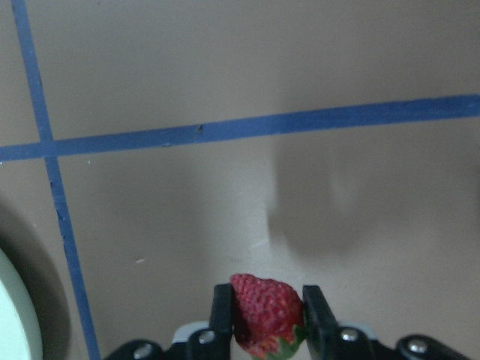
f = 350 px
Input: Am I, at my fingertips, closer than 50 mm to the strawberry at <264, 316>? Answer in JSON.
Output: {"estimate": true}
